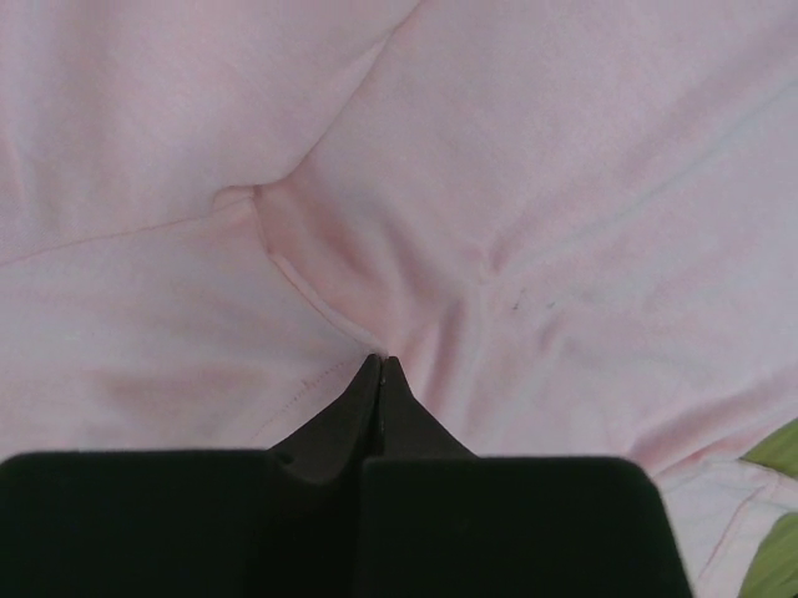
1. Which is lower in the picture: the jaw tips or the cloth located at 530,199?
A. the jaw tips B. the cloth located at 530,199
A. the jaw tips
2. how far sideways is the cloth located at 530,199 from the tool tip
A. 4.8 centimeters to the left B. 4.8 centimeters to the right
B. 4.8 centimeters to the right
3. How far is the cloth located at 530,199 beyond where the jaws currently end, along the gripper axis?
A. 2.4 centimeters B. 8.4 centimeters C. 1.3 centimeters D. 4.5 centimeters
D. 4.5 centimeters
